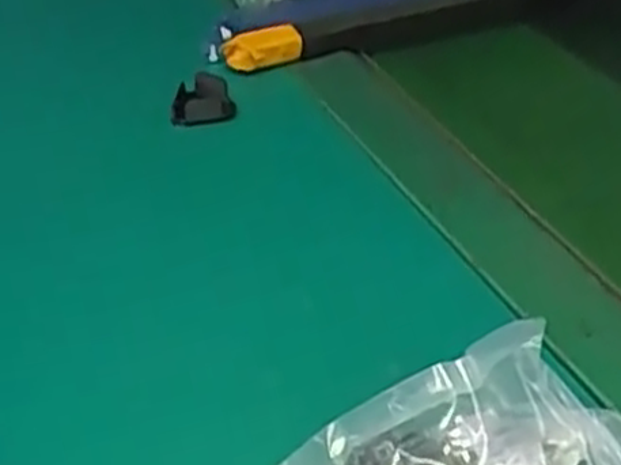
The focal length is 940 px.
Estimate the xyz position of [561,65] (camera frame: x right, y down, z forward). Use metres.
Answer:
(0.201, -0.134, 0.783)

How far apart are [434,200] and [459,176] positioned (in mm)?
20

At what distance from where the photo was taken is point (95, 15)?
811 millimetres

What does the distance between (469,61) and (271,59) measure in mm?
180

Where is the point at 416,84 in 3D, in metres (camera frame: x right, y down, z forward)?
(0.080, -0.112, 0.728)

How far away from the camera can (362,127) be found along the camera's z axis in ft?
1.958

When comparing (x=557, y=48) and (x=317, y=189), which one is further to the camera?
(x=557, y=48)

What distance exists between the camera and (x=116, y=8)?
0.820m

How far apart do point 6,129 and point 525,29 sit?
527 millimetres

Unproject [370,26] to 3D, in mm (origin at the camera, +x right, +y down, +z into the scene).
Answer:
(40, -140, 646)

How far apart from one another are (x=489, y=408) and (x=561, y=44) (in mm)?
476

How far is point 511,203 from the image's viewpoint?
20.98 inches

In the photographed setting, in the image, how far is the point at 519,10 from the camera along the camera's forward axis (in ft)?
2.351

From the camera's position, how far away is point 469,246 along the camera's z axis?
1.749ft

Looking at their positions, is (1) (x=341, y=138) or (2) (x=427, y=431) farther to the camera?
(1) (x=341, y=138)

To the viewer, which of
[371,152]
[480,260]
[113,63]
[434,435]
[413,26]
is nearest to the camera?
[434,435]

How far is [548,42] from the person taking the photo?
75.8 cm

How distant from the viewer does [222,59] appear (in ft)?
2.060

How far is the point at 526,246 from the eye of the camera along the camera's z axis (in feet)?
1.701

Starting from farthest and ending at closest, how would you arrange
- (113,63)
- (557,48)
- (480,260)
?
(113,63) → (557,48) → (480,260)

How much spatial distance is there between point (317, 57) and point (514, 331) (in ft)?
1.153

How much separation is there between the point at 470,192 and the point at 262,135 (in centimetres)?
13.7

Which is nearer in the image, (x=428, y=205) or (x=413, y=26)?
(x=428, y=205)
